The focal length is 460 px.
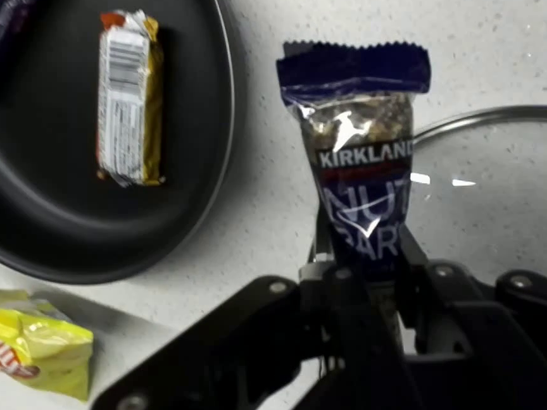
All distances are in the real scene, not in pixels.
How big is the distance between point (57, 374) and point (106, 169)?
188 millimetres

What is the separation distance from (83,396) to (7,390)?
0.103 meters

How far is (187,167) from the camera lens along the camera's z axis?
343 mm

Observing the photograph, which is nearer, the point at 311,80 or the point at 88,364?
the point at 311,80

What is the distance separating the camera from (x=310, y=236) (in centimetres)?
34.5

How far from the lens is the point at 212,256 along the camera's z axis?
373mm

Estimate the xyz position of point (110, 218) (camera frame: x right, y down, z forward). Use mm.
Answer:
(-132, 11, 380)

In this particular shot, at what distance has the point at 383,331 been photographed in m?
0.096

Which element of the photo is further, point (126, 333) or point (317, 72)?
point (126, 333)

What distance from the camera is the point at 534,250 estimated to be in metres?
0.303

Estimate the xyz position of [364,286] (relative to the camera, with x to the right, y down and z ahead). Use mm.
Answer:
(24, 22, 123)

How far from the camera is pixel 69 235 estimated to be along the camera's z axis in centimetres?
38.3

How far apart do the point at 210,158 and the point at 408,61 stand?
211mm

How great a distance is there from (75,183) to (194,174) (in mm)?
110

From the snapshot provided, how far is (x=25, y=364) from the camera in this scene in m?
0.361

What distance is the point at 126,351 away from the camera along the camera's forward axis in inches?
16.75

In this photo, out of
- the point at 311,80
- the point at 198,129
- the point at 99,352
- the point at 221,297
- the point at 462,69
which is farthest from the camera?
the point at 99,352

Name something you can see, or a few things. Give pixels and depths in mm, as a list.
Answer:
- thin serrated seal [353, 69]: 129 mm
- boxy orange-and-white bar [125, 107]: 315 mm
- crumpled yellow packet [38, 348]: 359 mm
- counter [494, 50]: 280 mm
- wrapped nut bar [359, 152]: 132 mm
